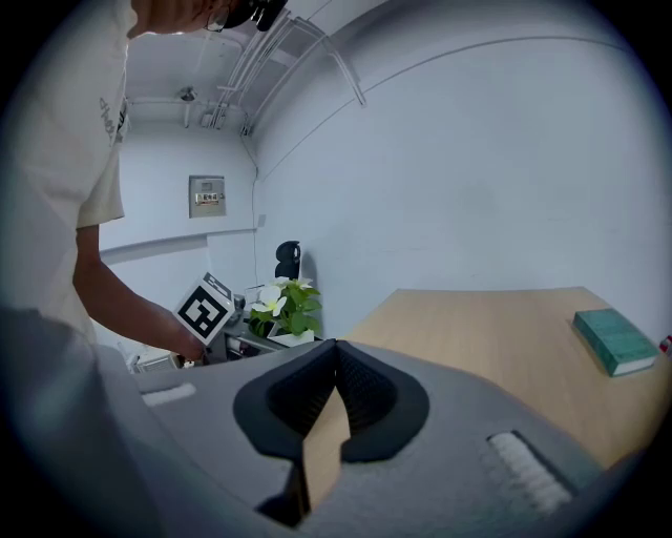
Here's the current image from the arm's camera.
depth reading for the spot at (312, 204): 127.9cm
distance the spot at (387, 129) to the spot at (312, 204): 78.6cm
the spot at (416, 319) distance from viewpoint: 50.8cm
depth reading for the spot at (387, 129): 74.8cm
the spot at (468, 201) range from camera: 58.5cm
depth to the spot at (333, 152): 103.7cm
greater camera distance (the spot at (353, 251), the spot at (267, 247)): the spot at (267, 247)
